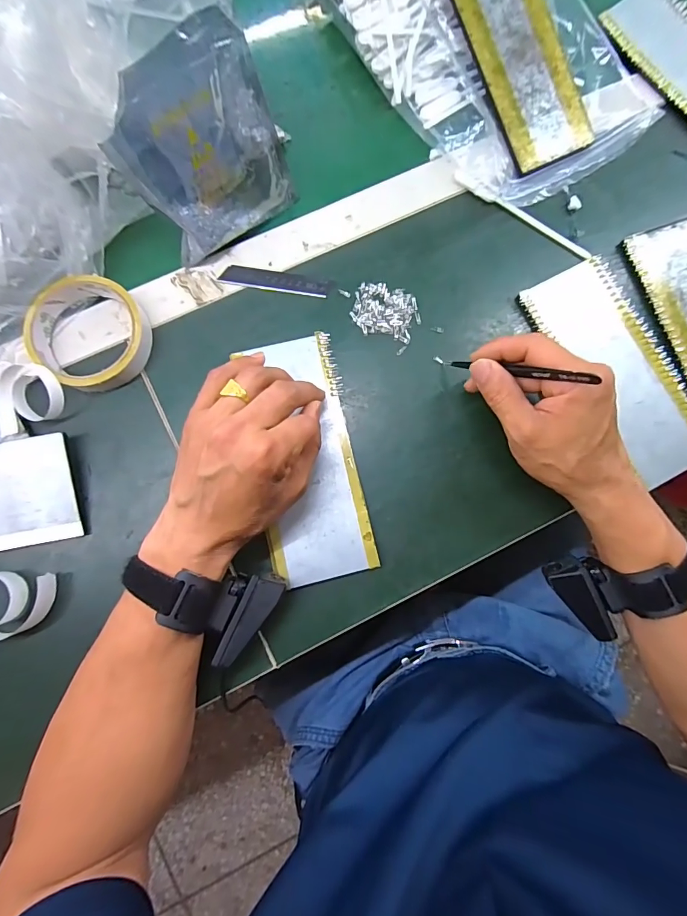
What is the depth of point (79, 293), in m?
0.32
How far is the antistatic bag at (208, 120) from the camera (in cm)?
30.4
